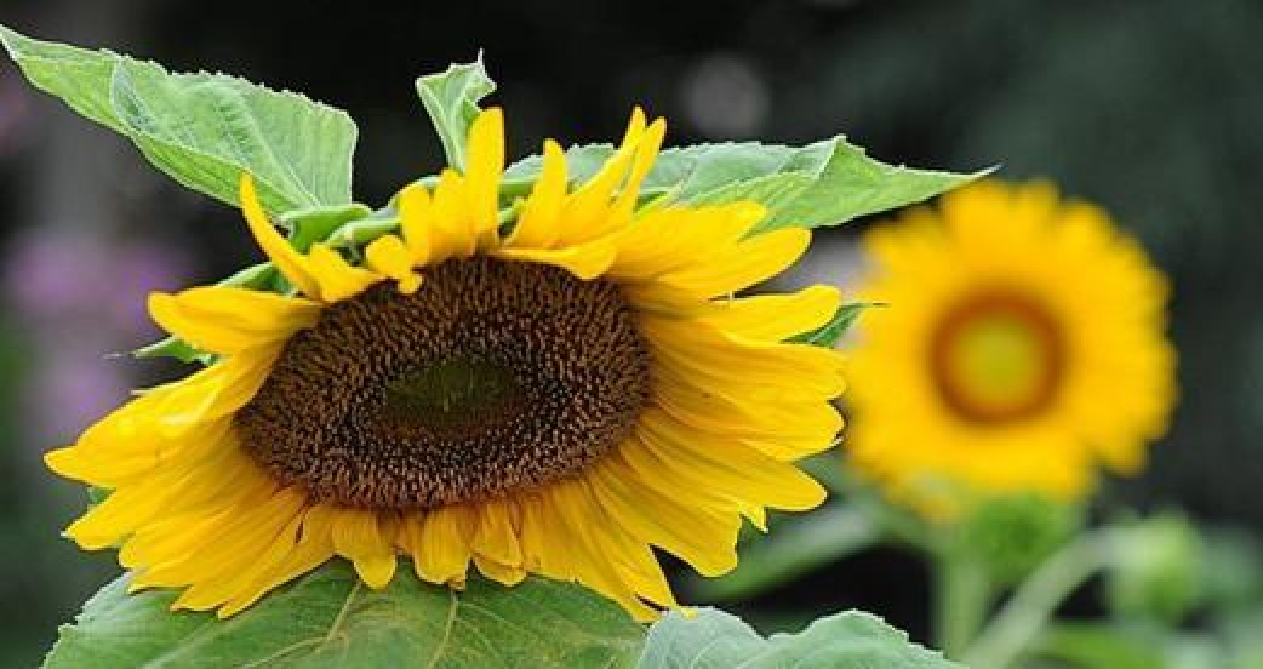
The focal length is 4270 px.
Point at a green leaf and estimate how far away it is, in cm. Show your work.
Position in the image: (767, 180)
Edge pixels: (510, 166), (980, 175)
Apparent size = √((980 - 510)² + (175 - 166)²) = 470 px
Physical size ≈ 11.8 cm
Depth = focal length · physical size / apparent size = 4270 · 11.8 / 470 = 107.2 cm
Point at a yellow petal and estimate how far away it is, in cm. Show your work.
Position in the image: (743, 359)
Edge pixels: (641, 330), (844, 381)
Apparent size = √((844 - 641)² + (381 - 330)²) = 209 px
Physical size ≈ 5.3 cm
Depth = focal length · physical size / apparent size = 4270 · 5.3 / 209 = 108.3 cm
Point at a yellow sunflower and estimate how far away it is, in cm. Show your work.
Position in the image: (476, 393)
Edge pixels: (61, 473), (832, 313)
Apparent size = √((832 - 61)² + (473 - 313)²) = 787 px
Physical size ≈ 20.1 cm
Depth = focal length · physical size / apparent size = 4270 · 20.1 / 787 = 109.1 cm
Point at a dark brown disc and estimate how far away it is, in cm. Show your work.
Position in the image: (454, 389)
Edge pixels: (241, 432), (643, 345)
Apparent size = √((643 - 241)² + (432 - 345)²) = 411 px
Physical size ≈ 10.7 cm
Depth = focal length · physical size / apparent size = 4270 · 10.7 / 411 = 111.2 cm
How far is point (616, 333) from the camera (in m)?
1.11
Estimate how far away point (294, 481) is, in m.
1.10
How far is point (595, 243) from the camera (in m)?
1.03
